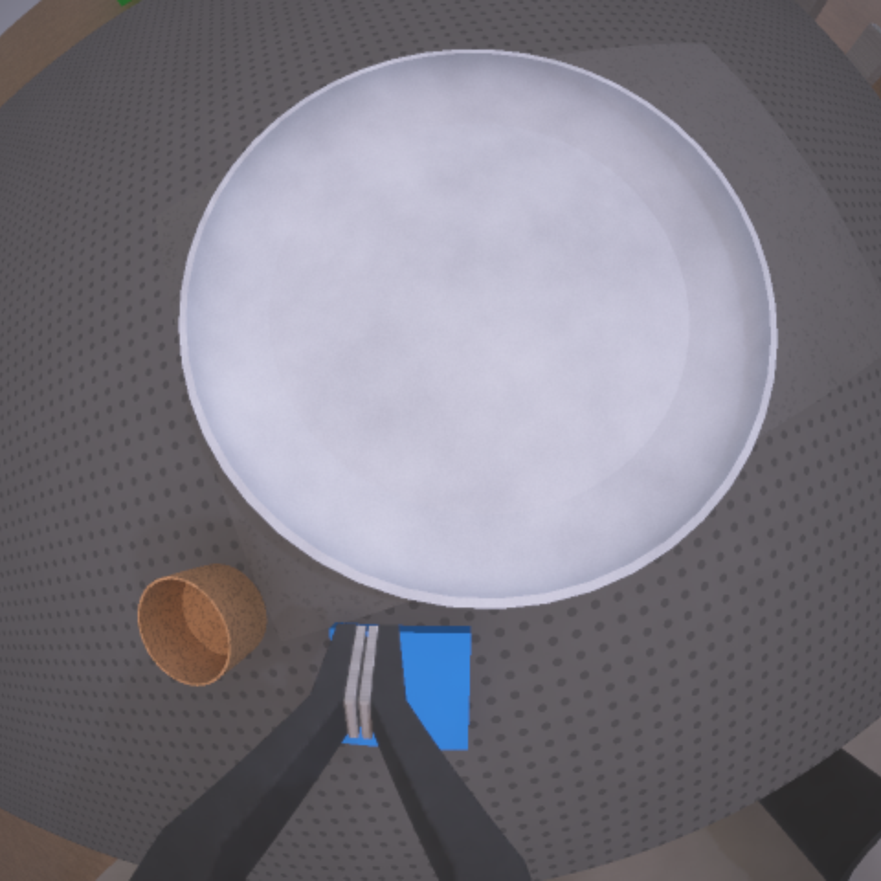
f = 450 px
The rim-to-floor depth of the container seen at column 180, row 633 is 30 mm.
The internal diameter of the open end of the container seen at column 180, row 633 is 41 mm.
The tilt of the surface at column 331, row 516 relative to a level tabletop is 42 deg.
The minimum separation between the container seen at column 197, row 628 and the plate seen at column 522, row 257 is 36 mm.
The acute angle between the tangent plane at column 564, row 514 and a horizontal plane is 27 deg.
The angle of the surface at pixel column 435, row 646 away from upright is 90 deg.
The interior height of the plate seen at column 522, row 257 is 26 mm.
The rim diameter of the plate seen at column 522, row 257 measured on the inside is 219 mm.
